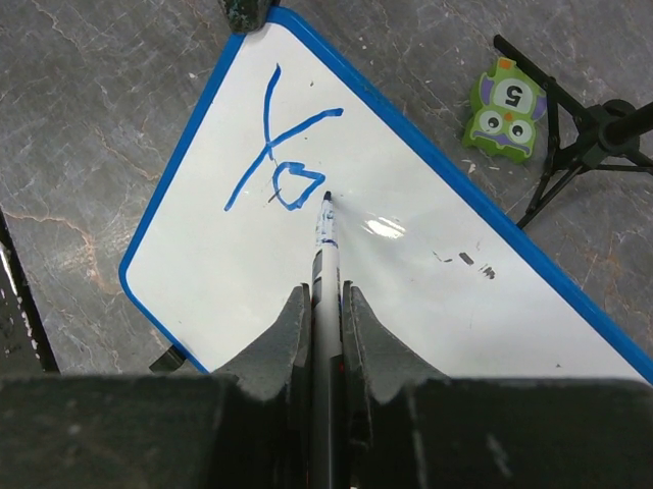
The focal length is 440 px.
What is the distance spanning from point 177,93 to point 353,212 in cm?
21.0

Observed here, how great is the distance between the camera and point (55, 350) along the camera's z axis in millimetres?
308

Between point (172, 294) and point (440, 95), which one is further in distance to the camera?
point (440, 95)

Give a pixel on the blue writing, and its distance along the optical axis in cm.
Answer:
[268, 146], 19.4 cm

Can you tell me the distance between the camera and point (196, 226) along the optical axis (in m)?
0.23

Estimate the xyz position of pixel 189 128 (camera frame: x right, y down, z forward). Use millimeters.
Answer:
(-65, -55, 210)

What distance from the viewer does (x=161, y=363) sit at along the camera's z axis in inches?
11.91

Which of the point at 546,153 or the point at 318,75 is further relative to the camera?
the point at 546,153

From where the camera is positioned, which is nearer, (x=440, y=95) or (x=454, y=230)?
(x=454, y=230)

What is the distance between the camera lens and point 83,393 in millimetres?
34

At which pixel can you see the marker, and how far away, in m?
(325,239), 0.165 m

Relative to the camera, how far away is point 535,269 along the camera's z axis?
0.17 m

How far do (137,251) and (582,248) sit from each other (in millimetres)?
315

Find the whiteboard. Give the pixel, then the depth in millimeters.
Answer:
(210, 285), 248 millimeters

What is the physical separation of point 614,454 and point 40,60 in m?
0.41

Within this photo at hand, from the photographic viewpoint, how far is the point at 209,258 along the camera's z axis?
0.783 feet

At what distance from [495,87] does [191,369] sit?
0.30 meters

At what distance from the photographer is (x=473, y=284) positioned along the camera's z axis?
0.586 feet

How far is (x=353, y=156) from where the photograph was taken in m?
0.18

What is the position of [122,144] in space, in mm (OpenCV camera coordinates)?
(-148, -73, 323)
